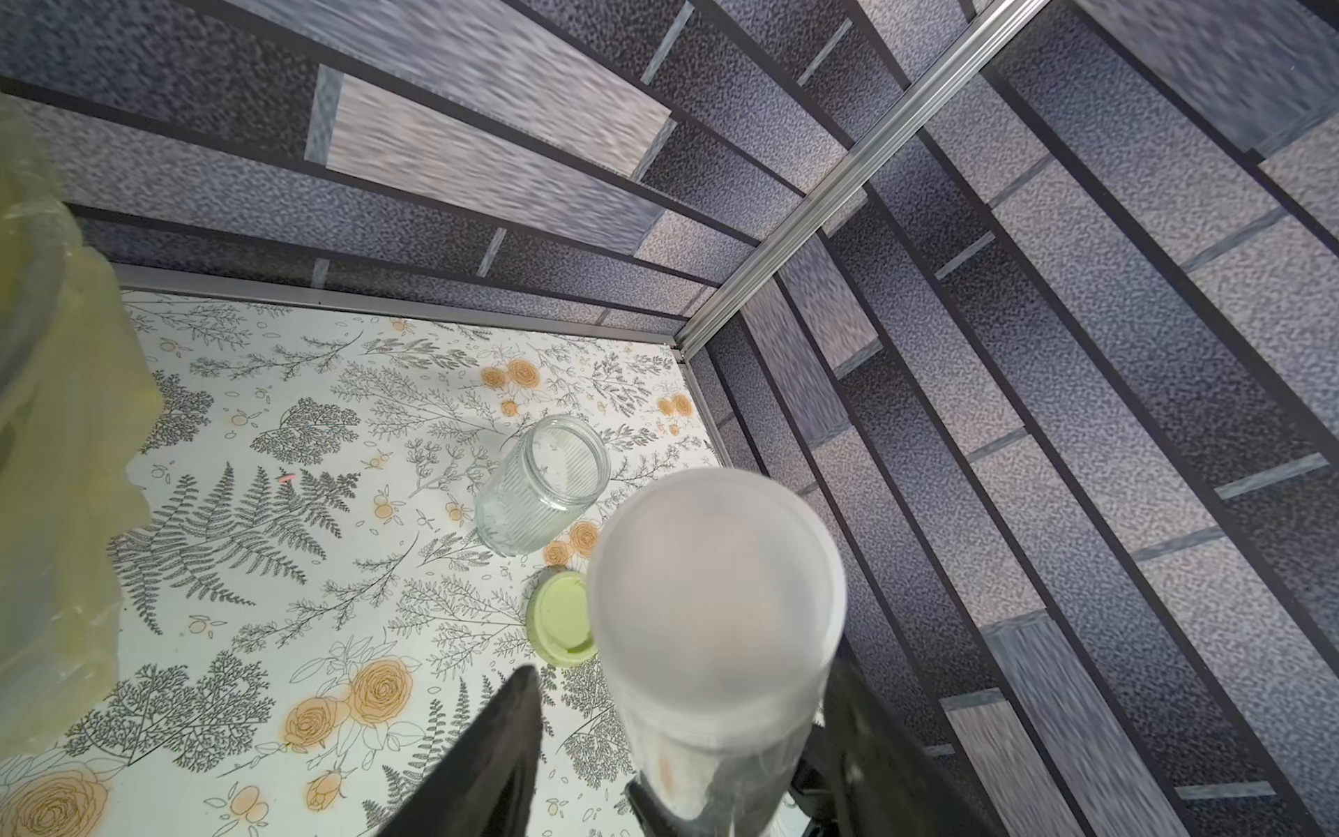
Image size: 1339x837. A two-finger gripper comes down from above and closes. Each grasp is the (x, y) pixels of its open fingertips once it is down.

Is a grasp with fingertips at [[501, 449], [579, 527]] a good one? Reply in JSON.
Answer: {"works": true}

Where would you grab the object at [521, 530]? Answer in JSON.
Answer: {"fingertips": [[515, 436], [588, 515]]}

